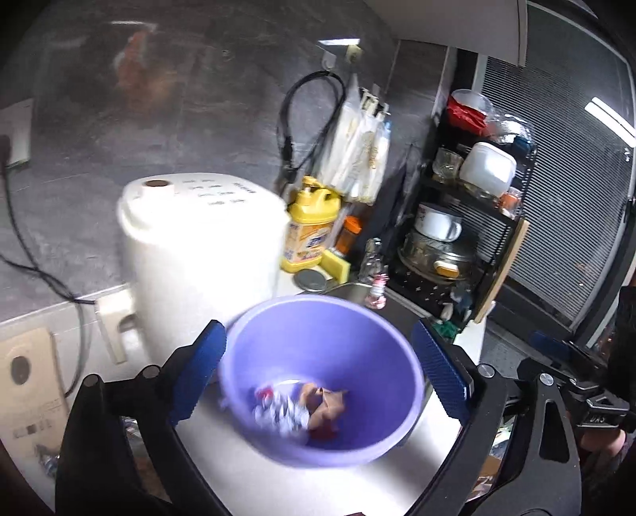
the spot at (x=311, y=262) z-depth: 65 cm
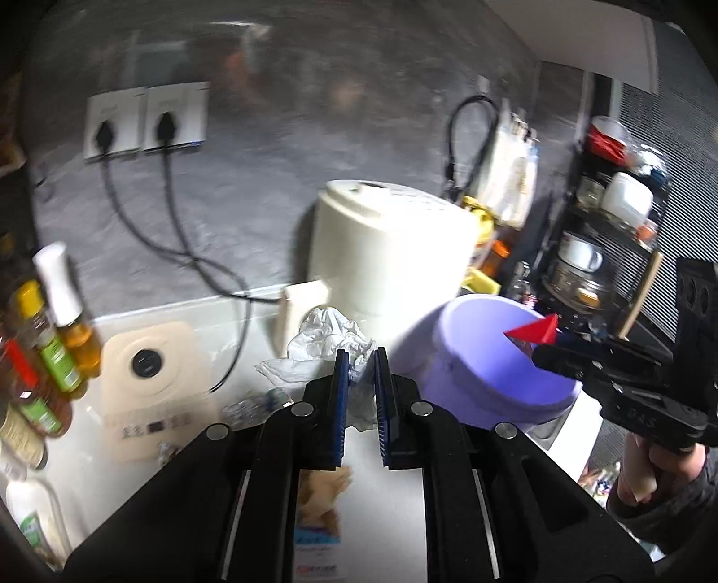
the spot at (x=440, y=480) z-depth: 5 cm
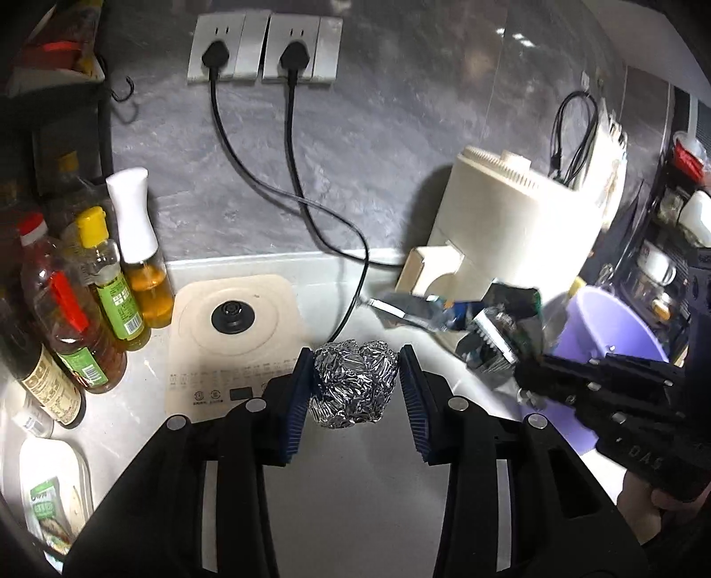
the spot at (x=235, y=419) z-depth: 7 cm
